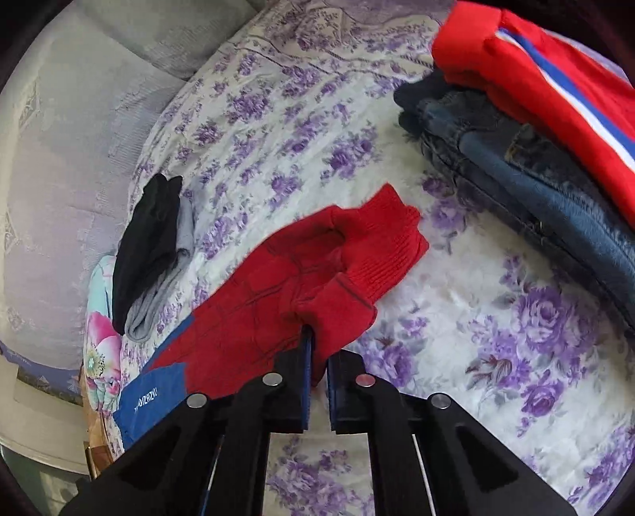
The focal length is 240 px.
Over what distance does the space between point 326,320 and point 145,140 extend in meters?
0.634

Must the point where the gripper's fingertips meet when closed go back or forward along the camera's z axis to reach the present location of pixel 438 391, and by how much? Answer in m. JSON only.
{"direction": "back", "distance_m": 0.038}

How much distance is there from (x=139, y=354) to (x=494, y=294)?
0.536 metres

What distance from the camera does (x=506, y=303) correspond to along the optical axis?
0.279 ft

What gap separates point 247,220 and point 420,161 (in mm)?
177

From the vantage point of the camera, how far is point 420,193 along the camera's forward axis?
13.3 cm

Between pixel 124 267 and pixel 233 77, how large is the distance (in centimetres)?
38.5

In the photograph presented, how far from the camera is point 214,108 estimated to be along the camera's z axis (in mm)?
349

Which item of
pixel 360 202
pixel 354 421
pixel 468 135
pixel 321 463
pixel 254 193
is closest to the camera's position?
pixel 354 421

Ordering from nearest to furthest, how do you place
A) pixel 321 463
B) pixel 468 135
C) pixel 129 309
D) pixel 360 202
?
pixel 468 135, pixel 321 463, pixel 360 202, pixel 129 309

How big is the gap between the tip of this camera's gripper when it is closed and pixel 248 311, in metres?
0.076

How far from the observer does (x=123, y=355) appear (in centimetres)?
44.4

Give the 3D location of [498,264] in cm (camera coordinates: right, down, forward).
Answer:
(8.5, -0.2, 9.3)

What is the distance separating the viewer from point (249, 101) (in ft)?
1.127

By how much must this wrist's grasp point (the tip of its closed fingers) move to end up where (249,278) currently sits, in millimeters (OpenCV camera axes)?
(-56, -30, 57)

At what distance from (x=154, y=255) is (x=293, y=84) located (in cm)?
33.3

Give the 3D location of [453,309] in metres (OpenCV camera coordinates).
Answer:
(0.063, 0.018, 0.101)

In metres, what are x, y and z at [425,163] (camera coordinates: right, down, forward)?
(0.070, -0.070, 0.138)

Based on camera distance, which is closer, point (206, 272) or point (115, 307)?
point (206, 272)

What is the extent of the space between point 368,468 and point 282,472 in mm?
68

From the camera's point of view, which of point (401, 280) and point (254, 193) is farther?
point (254, 193)

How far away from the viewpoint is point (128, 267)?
11.68 inches

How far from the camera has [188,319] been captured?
24.1 centimetres

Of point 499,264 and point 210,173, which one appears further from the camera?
point 210,173

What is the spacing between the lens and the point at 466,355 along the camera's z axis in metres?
0.089

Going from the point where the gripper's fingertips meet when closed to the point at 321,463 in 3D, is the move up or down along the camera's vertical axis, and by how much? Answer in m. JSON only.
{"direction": "down", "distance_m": 0.078}

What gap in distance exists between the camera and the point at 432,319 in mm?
106
